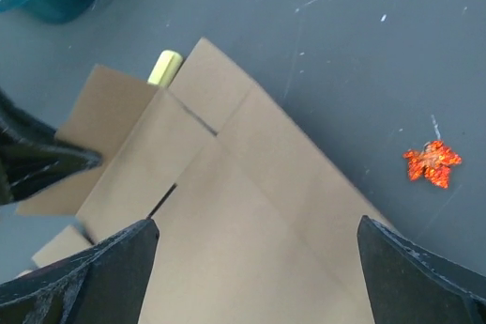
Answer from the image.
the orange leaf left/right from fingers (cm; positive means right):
15
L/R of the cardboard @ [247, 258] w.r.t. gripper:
left
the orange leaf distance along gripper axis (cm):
14
